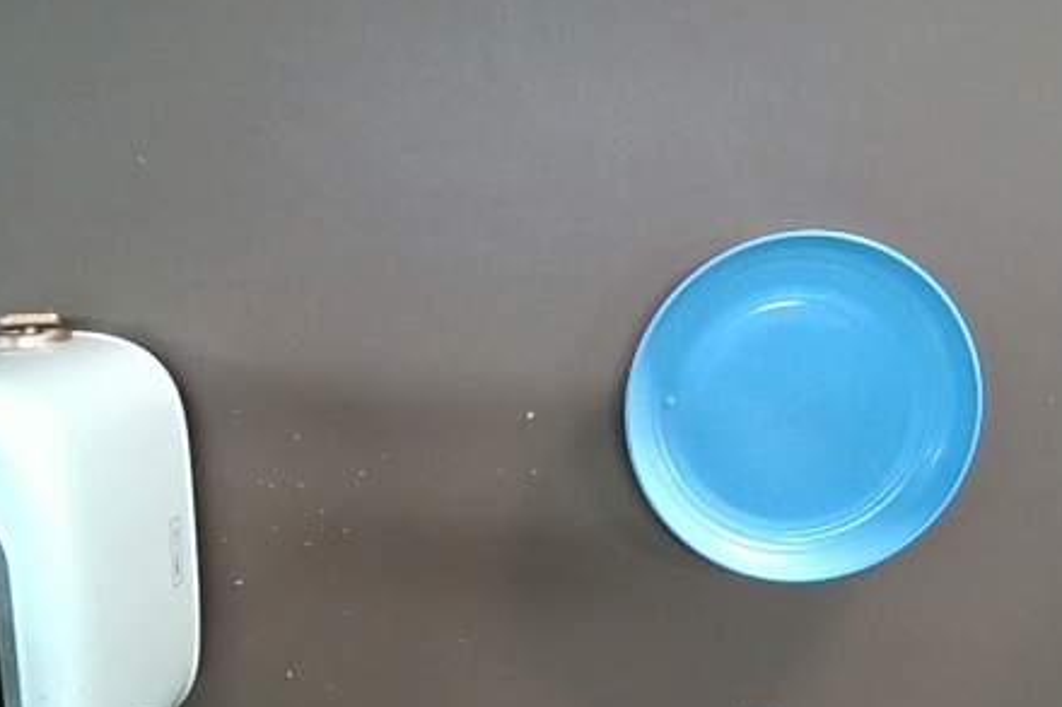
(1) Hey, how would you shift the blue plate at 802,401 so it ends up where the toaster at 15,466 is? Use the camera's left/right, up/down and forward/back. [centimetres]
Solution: 36.5 centimetres left / 2.3 centimetres down / 16.1 centimetres back
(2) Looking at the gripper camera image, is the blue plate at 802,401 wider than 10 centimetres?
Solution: Yes
